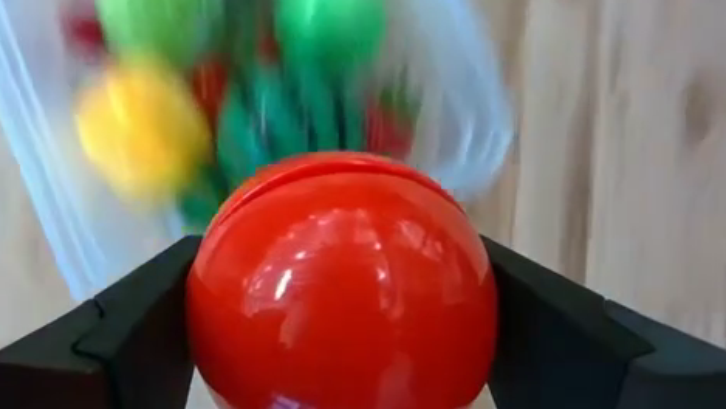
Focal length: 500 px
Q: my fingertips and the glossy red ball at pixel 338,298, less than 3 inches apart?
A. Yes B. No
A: A.
